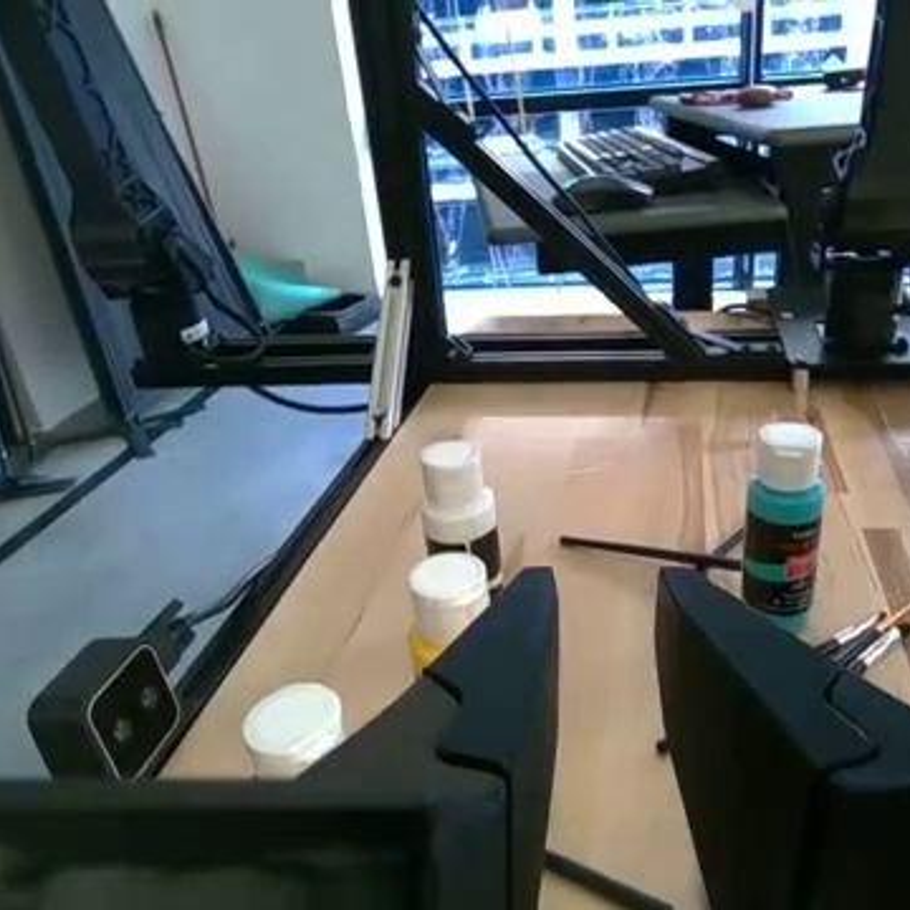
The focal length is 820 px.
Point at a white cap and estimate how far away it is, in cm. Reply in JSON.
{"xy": [297, 719], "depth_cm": 22.5}
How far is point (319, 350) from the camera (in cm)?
75.0
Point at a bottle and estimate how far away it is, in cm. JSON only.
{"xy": [784, 489], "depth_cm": 35.7}
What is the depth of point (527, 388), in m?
0.690
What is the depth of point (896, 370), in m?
0.636
